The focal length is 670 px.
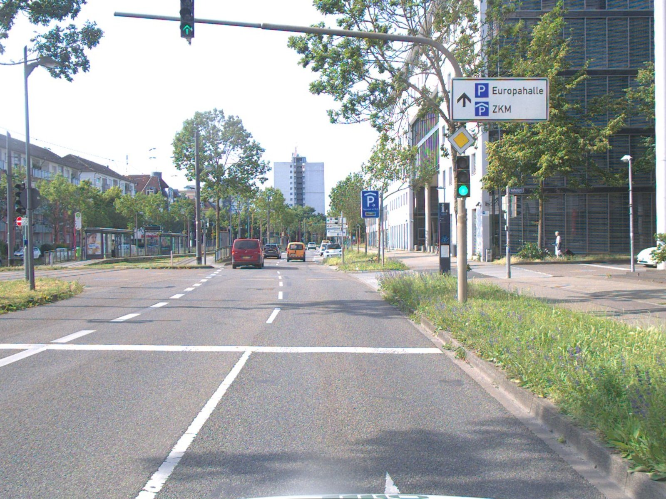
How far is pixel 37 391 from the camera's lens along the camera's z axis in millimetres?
6995

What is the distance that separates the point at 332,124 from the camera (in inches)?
677

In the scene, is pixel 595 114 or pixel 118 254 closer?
pixel 595 114

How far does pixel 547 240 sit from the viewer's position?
41617mm

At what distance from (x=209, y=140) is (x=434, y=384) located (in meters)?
46.4

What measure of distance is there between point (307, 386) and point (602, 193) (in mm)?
38522

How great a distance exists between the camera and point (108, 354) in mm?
9382

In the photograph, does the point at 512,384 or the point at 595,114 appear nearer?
the point at 512,384

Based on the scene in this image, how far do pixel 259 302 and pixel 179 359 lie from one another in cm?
857

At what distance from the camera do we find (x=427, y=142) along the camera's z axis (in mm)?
65936

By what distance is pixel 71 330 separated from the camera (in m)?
11.9

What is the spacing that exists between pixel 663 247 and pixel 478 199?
764 inches

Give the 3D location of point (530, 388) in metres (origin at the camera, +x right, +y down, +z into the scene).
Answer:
(1.96, 1.32, 6.66)

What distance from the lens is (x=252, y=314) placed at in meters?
14.9

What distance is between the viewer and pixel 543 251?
125ft

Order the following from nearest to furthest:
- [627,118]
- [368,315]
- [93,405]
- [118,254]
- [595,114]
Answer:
1. [93,405]
2. [368,315]
3. [595,114]
4. [627,118]
5. [118,254]

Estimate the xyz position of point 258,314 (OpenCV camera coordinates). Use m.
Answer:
(-1.64, 1.37, 14.87)

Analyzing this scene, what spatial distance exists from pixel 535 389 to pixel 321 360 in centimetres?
329

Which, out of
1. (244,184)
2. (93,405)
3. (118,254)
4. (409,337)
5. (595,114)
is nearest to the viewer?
(93,405)

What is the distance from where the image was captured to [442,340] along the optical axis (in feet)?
36.2

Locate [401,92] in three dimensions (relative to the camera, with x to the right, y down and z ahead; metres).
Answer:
(1.68, -3.70, 16.61)

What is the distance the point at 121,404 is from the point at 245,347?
3599mm

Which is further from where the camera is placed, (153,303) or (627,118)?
(627,118)
